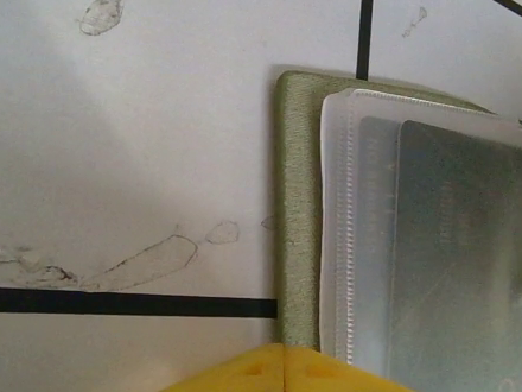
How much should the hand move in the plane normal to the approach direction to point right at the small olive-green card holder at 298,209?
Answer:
right by 0.004 meters / up by 0.024 meters
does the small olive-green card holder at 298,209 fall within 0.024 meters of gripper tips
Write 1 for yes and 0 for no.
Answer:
0
